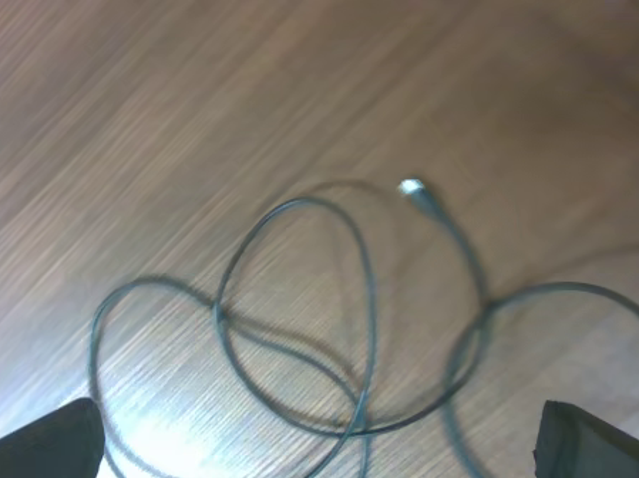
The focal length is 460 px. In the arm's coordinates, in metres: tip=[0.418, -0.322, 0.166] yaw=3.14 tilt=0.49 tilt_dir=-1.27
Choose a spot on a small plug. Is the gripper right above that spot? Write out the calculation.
Small plug: at (413, 187)
Where the gripper would land: (375, 325)
Error right in the image: about 0.022 m
Error up in the image: about 0.080 m
Image right, in the arm's axes = (cos(yaw), sin(yaw)) = (cos(3.14), sin(3.14)) = (-1.000, 0.002)
Image up, in the arm's axes = (-sin(yaw), cos(yaw)) = (-0.002, -1.000)
Move = error right * image right + error up * image up = 0.022 * (-1.000, 0.002) + 0.080 * (-0.002, -1.000) = (-0.022, -0.080) m
Target = tip + move = (0.418, -0.322) + (-0.022, -0.080) = (0.396, -0.402) m
Length of the move = sqrt((-0.022)^2 + (-0.080)^2) = 0.083 m
Lined up (within 0.02 m)? 0.083 >= 0.02, so no
